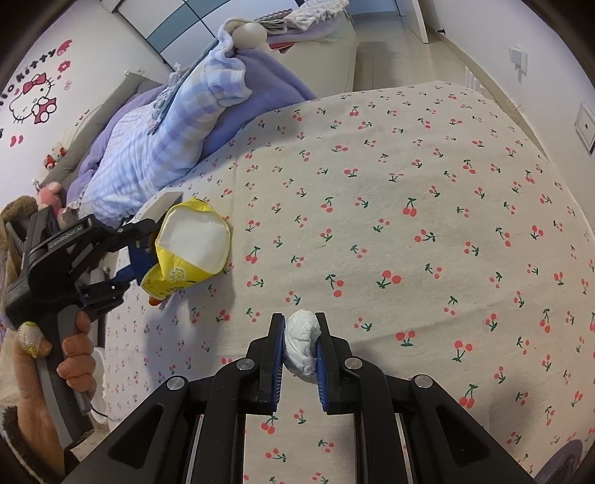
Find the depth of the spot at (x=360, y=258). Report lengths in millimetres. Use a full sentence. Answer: Seen from the camera, the spot at (x=360, y=258) lies at a depth of 179 millimetres.
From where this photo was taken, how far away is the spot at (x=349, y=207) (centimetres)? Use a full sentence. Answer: The depth of the spot at (x=349, y=207) is 20 centimetres.
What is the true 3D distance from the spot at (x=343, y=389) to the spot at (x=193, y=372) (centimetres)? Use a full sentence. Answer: As the crow flies, the spot at (x=343, y=389) to the spot at (x=193, y=372) is 19 centimetres.
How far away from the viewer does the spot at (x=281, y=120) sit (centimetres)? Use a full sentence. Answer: The spot at (x=281, y=120) appears at a camera distance of 27 centimetres.
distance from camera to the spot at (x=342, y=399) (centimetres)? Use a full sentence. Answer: The distance between the lens and the spot at (x=342, y=399) is 6 centimetres.
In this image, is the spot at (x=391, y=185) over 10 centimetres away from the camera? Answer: Yes.
